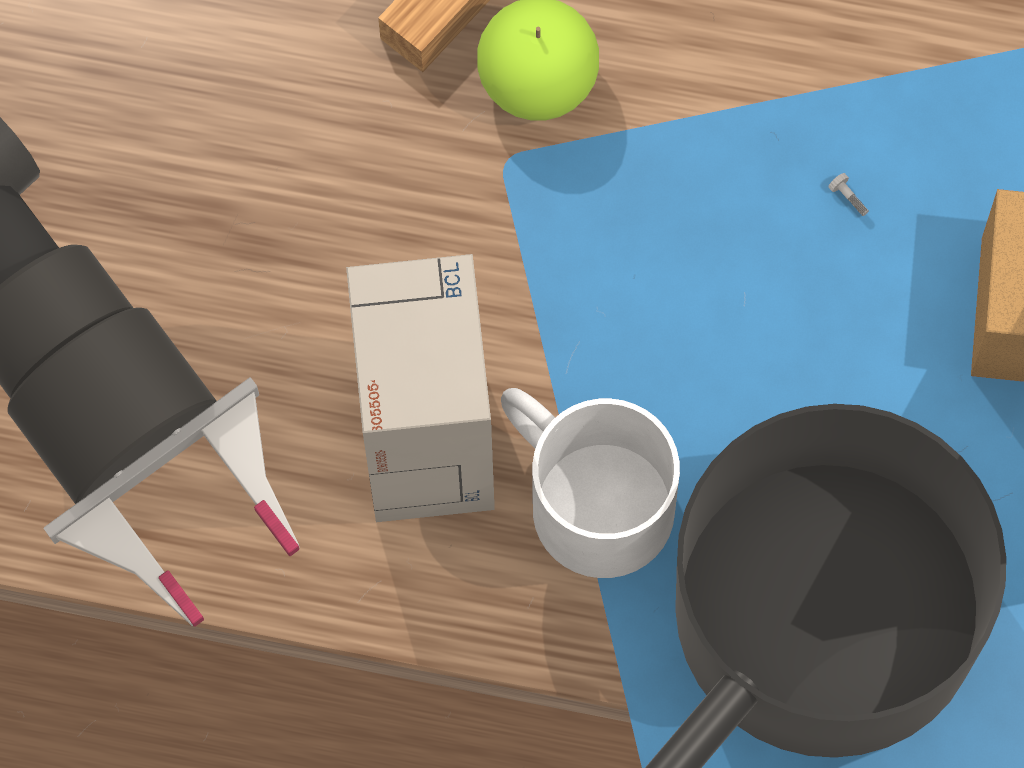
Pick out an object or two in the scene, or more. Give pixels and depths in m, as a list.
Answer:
- bolt (847, 192): 2.085 m
- box (422, 387): 1.889 m

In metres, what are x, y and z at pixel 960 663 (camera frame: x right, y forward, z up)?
(0.240, 2.004, -0.150)

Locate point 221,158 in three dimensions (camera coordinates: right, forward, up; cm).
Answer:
(-16.3, 210.3, 12.7)

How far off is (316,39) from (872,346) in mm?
361

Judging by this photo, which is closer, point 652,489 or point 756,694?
point 756,694

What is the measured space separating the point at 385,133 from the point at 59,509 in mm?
282

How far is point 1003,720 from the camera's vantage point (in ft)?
6.556

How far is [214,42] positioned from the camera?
2.126m

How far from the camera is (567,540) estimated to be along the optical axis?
1975 mm

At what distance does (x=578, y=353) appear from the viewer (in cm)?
206.5

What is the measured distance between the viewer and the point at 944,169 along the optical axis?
2.098 m

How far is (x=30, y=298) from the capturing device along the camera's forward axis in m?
1.762

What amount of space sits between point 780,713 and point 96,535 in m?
0.377

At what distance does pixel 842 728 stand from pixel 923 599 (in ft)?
0.410

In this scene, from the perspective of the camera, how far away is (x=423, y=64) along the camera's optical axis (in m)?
2.110

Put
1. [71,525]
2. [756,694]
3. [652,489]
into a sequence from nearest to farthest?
[71,525]
[756,694]
[652,489]

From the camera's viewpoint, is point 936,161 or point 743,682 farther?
point 936,161

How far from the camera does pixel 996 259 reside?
2.000 metres
